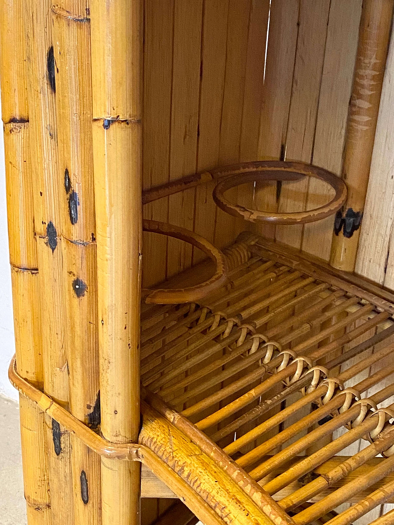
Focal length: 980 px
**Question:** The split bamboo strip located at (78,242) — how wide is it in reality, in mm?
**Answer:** about 18 mm

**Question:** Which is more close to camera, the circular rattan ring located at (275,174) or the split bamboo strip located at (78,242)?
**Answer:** the split bamboo strip

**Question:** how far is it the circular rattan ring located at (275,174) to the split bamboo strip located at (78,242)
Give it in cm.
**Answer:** about 25.4 cm

